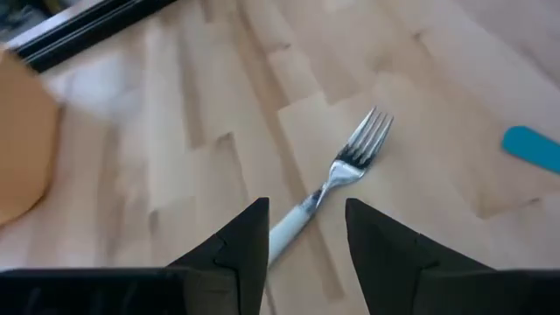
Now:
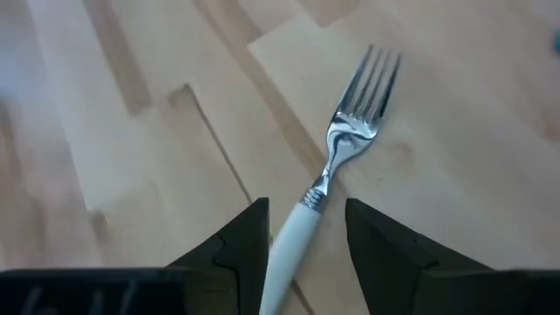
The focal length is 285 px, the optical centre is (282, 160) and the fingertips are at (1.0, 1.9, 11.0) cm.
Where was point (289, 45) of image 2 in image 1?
[304, 115]
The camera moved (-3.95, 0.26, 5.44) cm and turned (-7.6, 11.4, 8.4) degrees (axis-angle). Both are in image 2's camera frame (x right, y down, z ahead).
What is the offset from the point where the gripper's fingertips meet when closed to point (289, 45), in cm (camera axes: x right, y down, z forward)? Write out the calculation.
In image 1: (304, 115)
Lens distortion: small
With the camera's turn undone = (304, 115) rotated by (7.6, -11.4, -8.4) degrees = (237, 76)
Disparity in x = 237 - 289 = -52 px
Pixels from centre = 237 - 282 = -45 px
Depth = (focal length * move right - pixels from centre * move ahead) / disparity = (285 * (-3.95) - (-45) * 5.44) / (-52) = (-1125.75 - (-244.8)) / (-52) = -880.95 / (-52) = 16.9 cm
Right of the camera = (x - centre x) * depth / focal length = (289 - 282) * 16.9 / 285 = 0.4 cm
Down from the camera = (y - centre y) * depth / focal length = (45 - 160) * 16.9 / 285 = -6.8 cm
From the fingertips = (right, down, depth) - fingertips = (0.4, -6.8, 16.9) - (1.0, 1.9, 11.0) = (-0.6, -8.7, 5.9) cm
Between the fingers? no
